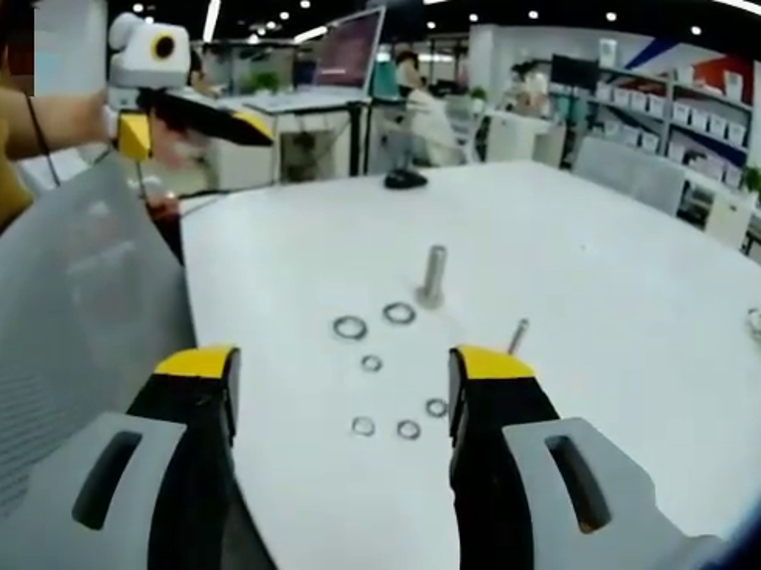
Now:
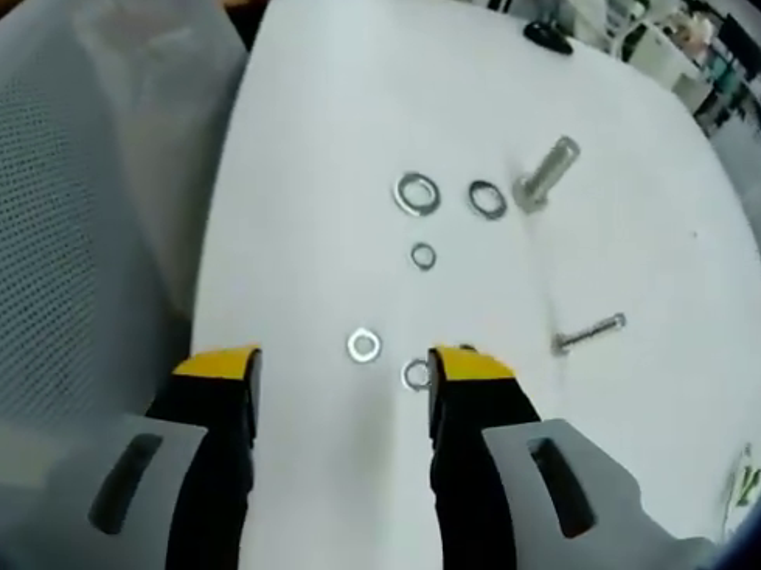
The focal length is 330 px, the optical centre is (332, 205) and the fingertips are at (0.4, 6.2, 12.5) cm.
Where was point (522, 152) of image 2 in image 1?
[411, 270]
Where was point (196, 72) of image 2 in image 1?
[151, 282]
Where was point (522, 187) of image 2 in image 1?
[420, 292]
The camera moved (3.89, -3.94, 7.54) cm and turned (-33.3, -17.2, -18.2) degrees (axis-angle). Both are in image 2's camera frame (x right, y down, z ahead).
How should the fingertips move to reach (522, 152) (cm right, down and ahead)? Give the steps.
Match in image 1: (411, 270)
Lens distortion: too large to triangulate
Depth by eye ≈ 26.8 cm
Right of the camera ≈ 17.7 cm
Down from the camera ≈ -4.9 cm
From the fingertips = (right, down, depth) − fingertips = (17.7, -4.9, 26.8) − (0.4, 6.2, 12.5) = (17.3, -11.1, 14.3) cm
Would closing now pinch that exact spot? no
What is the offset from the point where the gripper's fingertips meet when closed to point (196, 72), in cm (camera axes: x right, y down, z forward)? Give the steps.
Match in image 1: (151, 282)
Lens distortion: too large to triangulate
Depth by eye ≈ 25.6 cm
Right of the camera ≈ -11.9 cm
Down from the camera ≈ -11.7 cm
From the fingertips = (right, down, depth) − fingertips = (-11.9, -11.7, 25.6) − (0.4, 6.2, 12.5) = (-12.3, -17.9, 13.1) cm
Would closing now pinch that exact spot? no
